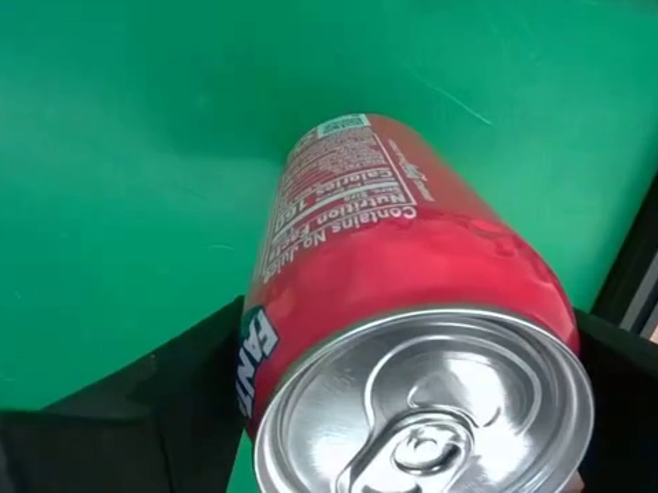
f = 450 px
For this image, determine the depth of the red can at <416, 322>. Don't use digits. six centimetres
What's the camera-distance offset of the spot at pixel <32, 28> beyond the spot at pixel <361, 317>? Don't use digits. nine centimetres
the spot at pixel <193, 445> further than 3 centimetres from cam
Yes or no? yes
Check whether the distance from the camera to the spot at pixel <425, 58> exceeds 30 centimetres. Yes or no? no
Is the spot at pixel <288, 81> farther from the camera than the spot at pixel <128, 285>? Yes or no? no
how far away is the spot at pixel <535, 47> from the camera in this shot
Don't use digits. sixteen centimetres
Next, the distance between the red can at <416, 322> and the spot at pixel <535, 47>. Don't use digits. fourteen centimetres
